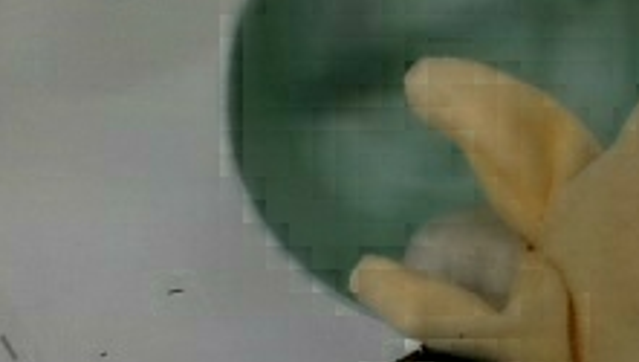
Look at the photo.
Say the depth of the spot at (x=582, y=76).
About 270 millimetres

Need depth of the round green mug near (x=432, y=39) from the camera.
About 281 millimetres

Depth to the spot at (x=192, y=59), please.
About 313 millimetres

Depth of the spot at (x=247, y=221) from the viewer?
About 296 millimetres

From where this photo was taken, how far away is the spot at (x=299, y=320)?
About 283 millimetres

